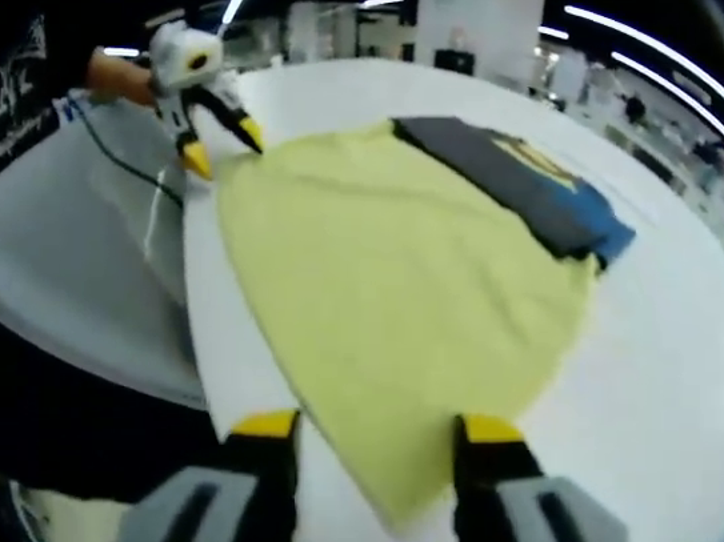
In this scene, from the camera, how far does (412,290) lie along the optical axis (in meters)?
0.167

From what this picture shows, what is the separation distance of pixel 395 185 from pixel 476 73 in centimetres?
281.3

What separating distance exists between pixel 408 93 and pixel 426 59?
264.0 centimetres

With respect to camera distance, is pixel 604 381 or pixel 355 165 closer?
pixel 604 381

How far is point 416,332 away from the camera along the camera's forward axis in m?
0.147

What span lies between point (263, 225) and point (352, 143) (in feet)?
0.579

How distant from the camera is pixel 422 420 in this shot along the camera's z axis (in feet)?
0.374

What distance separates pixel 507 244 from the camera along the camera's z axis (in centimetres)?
19.7

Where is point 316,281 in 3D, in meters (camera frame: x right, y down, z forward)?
(-0.028, 0.007, 0.171)

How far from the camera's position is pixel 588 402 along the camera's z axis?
110mm

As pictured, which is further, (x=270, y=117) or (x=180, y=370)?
(x=270, y=117)

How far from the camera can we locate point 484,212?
22.5 centimetres

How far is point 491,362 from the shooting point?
133mm

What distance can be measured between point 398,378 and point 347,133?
0.314 m

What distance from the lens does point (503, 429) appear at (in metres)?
0.086

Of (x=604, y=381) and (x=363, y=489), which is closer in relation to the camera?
(x=363, y=489)

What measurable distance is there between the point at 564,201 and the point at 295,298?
295 millimetres

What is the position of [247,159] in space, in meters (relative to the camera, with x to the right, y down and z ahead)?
(-0.138, -0.136, 0.299)

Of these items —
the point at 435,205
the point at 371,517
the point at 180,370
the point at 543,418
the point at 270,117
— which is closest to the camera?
the point at 371,517

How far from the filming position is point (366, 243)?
0.195 meters

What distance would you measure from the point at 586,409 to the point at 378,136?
358 mm

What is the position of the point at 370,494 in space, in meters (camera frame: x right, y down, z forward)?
(0.002, 0.094, 0.091)

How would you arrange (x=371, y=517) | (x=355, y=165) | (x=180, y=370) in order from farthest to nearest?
1. (x=355, y=165)
2. (x=180, y=370)
3. (x=371, y=517)
